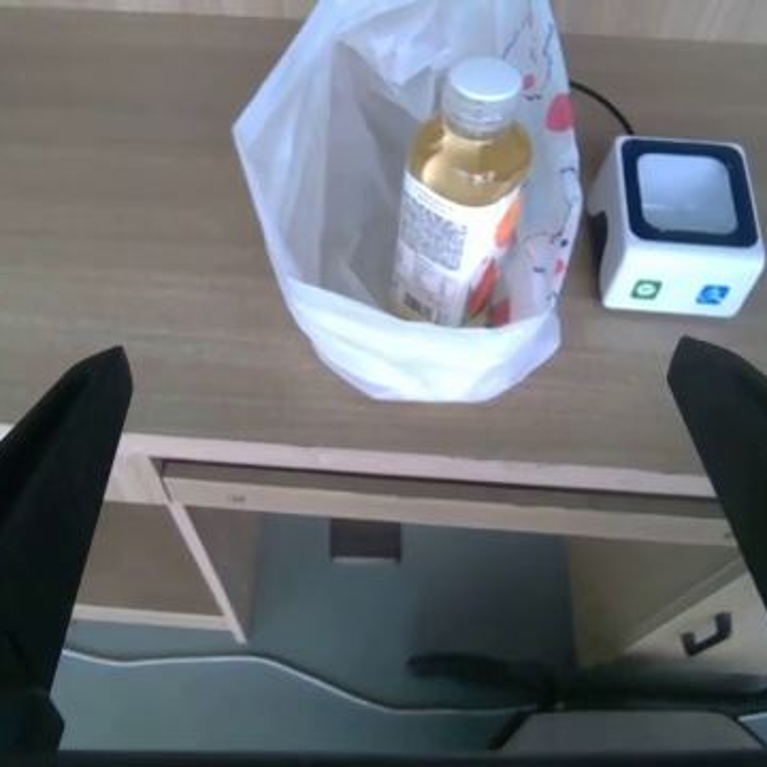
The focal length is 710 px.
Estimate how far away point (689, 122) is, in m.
0.599
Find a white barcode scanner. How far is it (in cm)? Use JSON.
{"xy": [680, 252], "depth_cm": 44.4}
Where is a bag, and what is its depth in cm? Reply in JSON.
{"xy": [344, 103], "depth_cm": 53.4}
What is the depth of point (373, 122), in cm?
55.5
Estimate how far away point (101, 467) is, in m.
0.117
